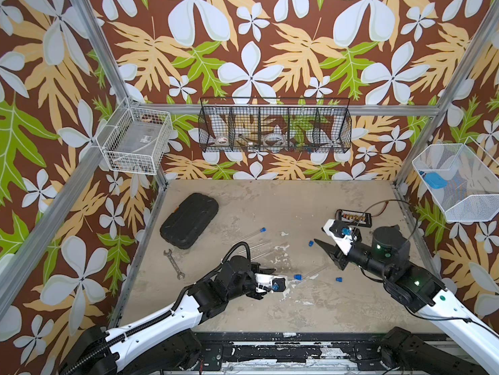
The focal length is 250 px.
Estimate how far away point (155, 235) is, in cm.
103.9
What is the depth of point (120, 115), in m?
0.87
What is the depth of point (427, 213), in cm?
105.5
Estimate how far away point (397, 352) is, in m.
0.64
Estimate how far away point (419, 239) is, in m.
1.08
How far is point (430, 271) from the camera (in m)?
0.96
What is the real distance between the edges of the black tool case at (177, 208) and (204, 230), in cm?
15.8
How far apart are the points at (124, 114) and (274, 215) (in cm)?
69.6
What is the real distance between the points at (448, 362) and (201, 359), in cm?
64.2
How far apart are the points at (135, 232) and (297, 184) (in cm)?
76.5
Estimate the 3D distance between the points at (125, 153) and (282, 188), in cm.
69.1
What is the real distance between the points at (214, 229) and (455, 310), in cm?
84.0
